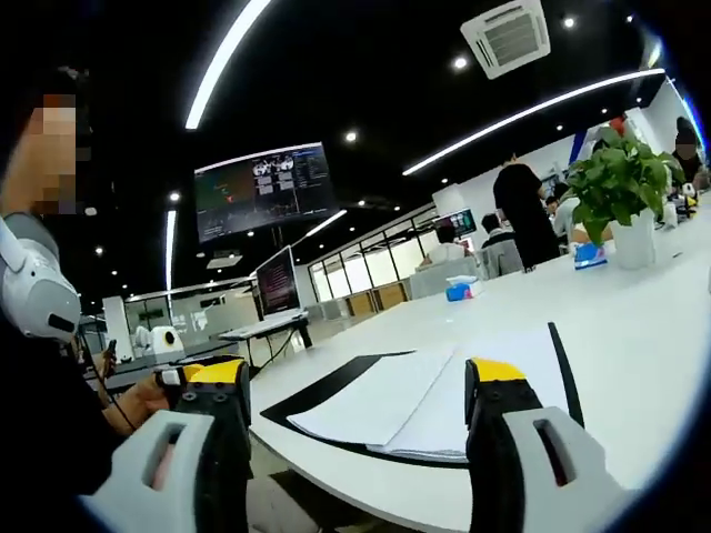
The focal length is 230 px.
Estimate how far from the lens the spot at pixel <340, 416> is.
Approximately 290 millimeters.
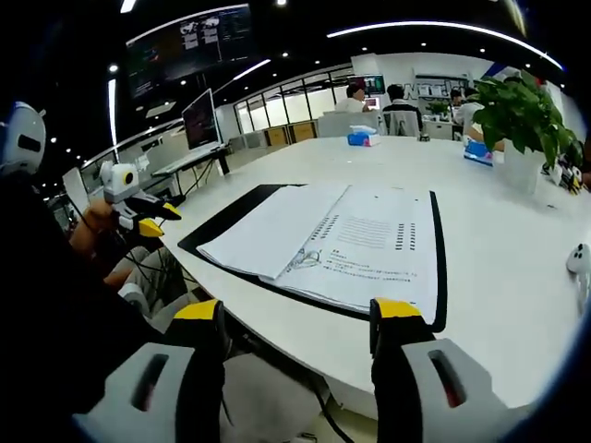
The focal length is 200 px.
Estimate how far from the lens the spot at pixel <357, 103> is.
Approximately 2026 millimeters.
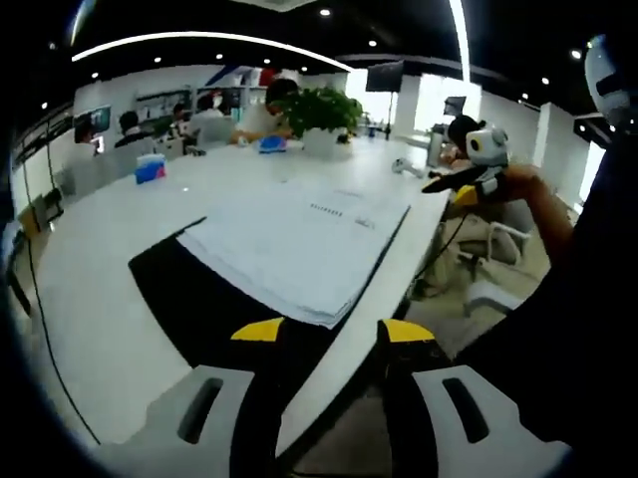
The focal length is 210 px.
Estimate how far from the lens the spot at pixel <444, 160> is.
Approximately 1067 millimeters.
